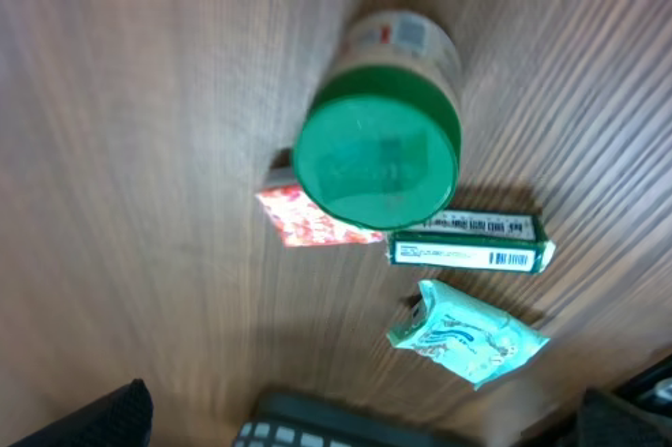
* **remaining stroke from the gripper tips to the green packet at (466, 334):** 0.220 m
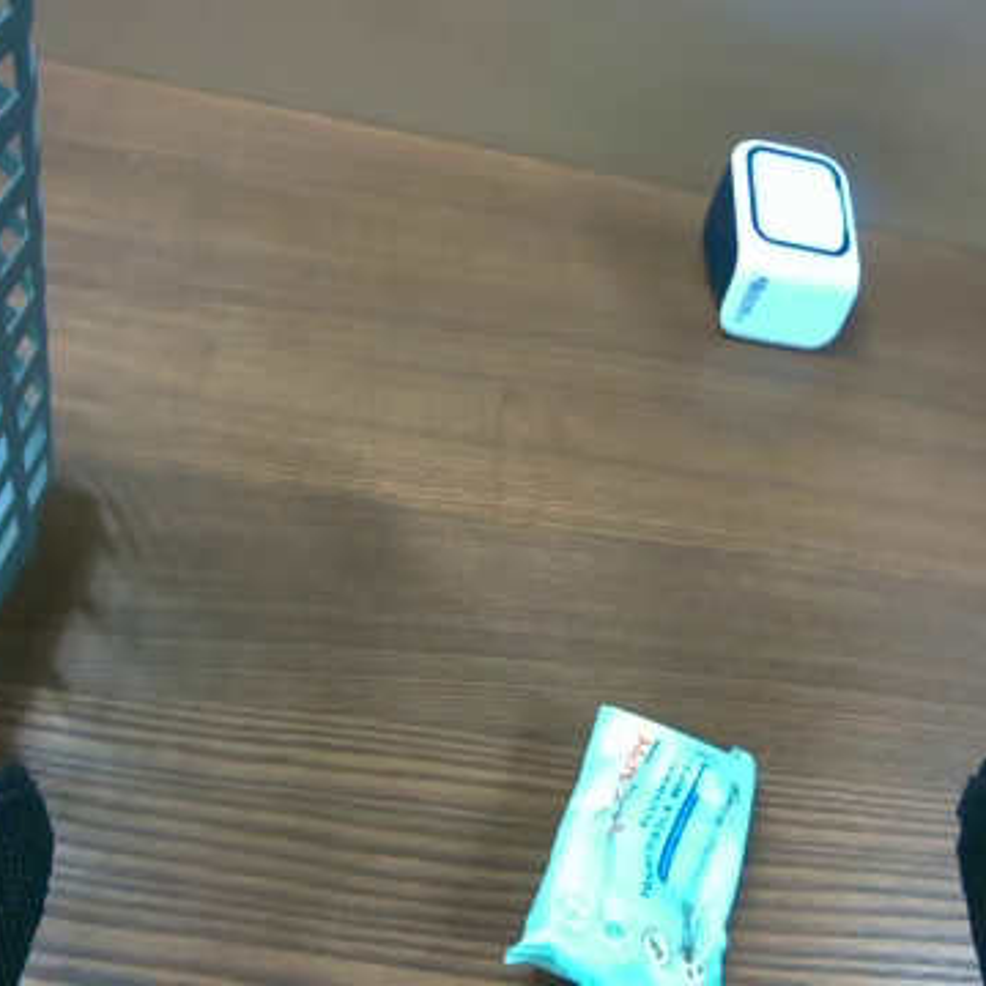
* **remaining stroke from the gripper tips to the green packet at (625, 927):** 0.139 m
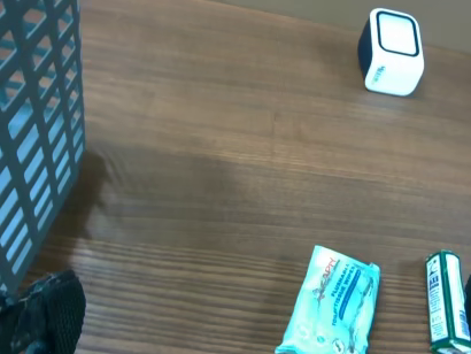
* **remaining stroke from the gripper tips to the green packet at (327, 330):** 0.145 m
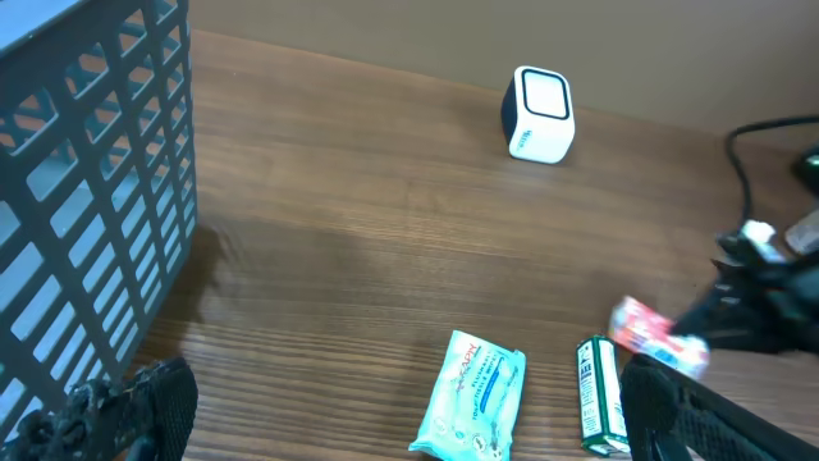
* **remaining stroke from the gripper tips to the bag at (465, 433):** 0.139 m
